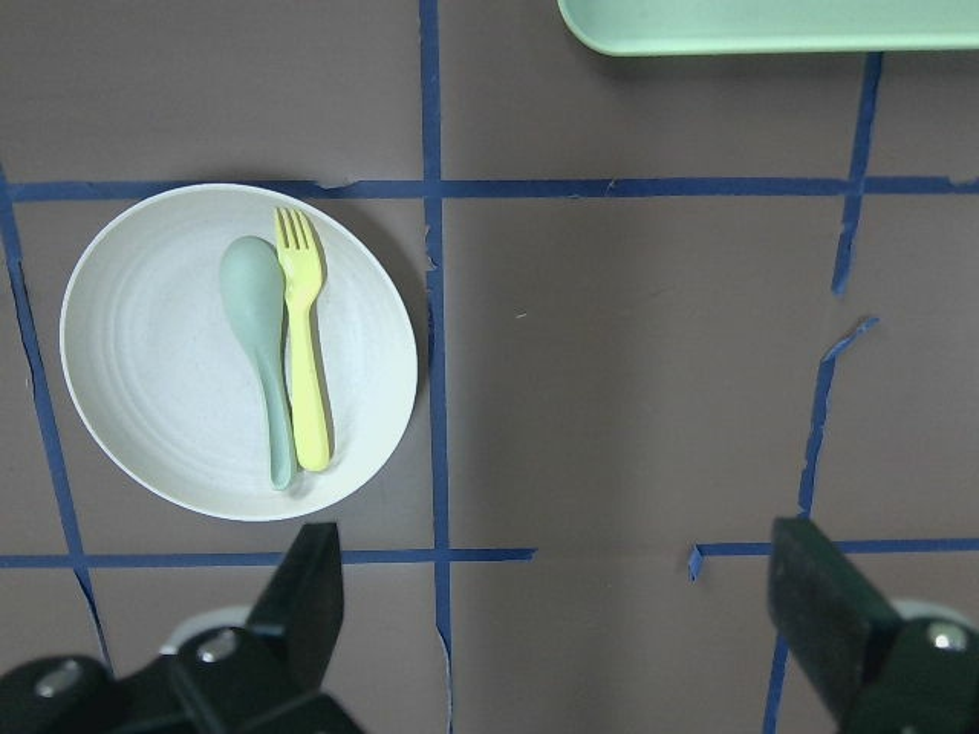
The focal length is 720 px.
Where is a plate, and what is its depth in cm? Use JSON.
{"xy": [164, 390], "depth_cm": 43.3}
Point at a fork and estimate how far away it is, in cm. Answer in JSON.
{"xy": [297, 248], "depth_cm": 39.7}
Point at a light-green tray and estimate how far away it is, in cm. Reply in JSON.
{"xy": [614, 26], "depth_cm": 37.5}
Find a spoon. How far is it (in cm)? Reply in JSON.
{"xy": [253, 286], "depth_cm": 40.7}
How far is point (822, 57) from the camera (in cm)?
38.4
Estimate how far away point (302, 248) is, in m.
0.40
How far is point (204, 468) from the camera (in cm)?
44.1
